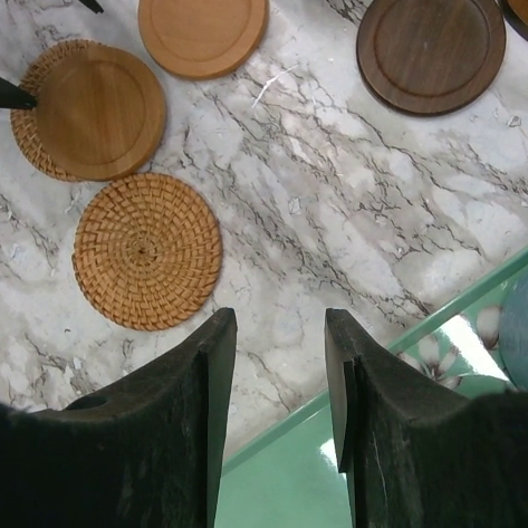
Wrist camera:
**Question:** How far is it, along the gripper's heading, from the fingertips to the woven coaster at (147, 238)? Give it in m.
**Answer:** 0.123

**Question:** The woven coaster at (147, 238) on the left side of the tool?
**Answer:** Yes.

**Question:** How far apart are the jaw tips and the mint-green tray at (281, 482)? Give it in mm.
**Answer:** 186

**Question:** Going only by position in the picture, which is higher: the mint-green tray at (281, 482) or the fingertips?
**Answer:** The fingertips.

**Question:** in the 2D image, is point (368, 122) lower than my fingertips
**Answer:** No.

